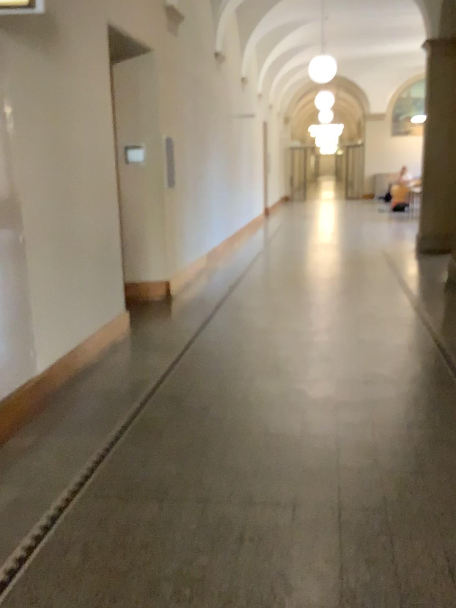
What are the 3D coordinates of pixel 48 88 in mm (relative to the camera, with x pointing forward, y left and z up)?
(4542, 1192, 1432)

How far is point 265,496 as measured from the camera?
308 centimetres

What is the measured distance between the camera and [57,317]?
4699mm

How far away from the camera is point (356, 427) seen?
385 centimetres

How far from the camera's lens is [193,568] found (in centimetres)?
253

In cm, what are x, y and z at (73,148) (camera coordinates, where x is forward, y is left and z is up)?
(502, 114, 115)

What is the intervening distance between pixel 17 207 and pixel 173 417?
5.15 feet

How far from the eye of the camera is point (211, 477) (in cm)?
329

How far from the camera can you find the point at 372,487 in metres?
3.14

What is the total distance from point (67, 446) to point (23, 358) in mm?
766

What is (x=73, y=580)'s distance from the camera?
8.09ft

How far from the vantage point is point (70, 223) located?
16.2 feet

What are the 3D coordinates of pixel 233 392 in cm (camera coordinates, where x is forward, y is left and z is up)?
(449, -4, -59)

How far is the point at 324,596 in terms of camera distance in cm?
233

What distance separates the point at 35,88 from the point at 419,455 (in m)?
3.21
